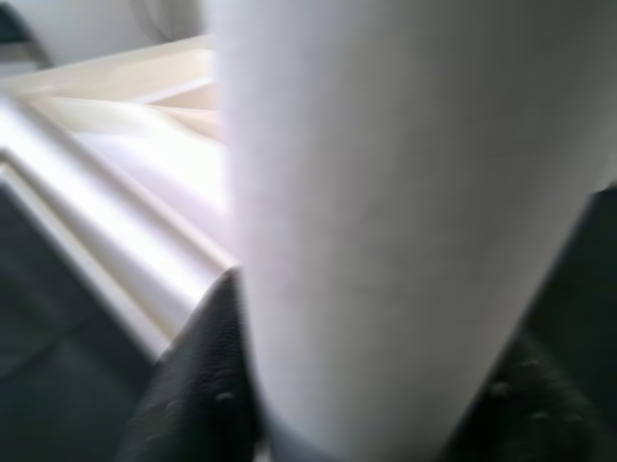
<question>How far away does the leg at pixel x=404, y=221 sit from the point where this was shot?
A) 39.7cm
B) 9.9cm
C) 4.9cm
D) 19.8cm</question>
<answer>C</answer>
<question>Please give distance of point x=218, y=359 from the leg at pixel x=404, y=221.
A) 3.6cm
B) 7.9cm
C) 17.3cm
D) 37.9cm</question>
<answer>A</answer>
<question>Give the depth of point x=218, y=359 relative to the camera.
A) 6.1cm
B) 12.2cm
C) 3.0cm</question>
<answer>A</answer>
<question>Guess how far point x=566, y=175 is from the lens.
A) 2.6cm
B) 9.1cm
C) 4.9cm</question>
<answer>C</answer>
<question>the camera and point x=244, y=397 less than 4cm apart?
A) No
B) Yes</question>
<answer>A</answer>
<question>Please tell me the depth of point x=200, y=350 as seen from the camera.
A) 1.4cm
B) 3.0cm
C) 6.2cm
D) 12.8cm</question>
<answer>C</answer>
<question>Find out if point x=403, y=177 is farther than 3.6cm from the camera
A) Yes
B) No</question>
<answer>A</answer>
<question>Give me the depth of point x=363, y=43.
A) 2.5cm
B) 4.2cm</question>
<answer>B</answer>
